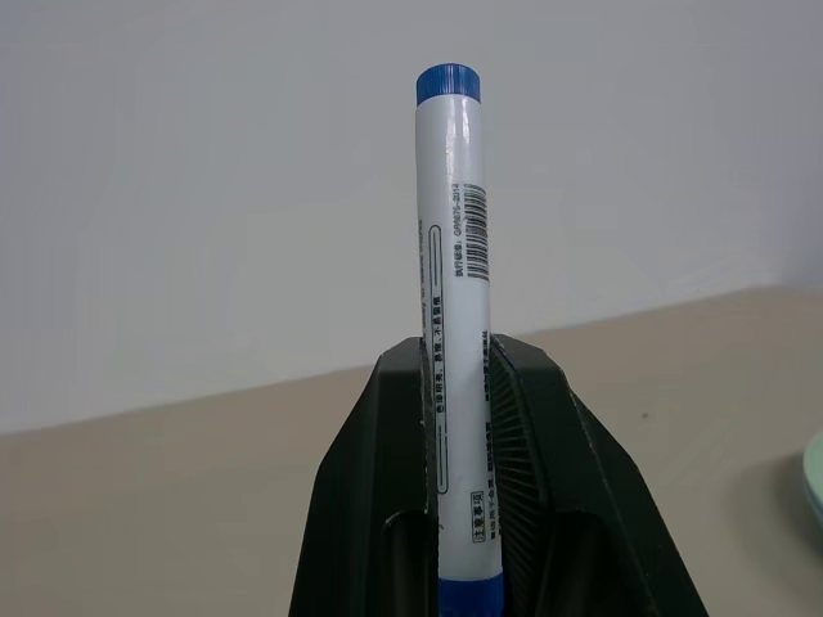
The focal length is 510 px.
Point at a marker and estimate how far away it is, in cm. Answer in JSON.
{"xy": [453, 295], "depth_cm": 9.4}
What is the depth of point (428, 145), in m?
0.098
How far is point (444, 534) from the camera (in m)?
0.088
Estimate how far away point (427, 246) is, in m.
0.097
